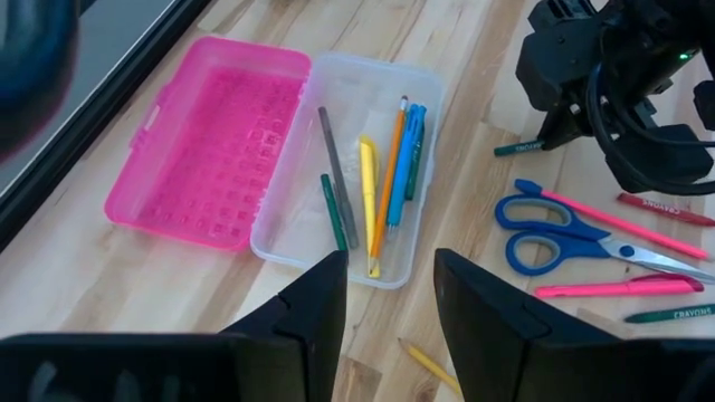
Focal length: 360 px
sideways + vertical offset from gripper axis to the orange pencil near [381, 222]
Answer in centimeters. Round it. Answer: Right: 1 centimeter, then down: 7 centimeters.
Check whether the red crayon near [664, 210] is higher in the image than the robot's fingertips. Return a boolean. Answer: True.
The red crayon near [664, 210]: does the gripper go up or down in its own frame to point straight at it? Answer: Shift down.
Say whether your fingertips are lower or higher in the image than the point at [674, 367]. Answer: The fingertips are higher in the image.
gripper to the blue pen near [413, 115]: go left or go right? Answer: Right.
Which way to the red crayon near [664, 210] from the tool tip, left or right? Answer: Right.
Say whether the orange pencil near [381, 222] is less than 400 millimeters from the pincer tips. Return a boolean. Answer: True
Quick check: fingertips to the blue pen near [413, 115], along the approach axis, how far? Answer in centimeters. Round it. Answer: 27 centimeters.
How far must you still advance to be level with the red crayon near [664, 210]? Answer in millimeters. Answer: 215 millimeters.
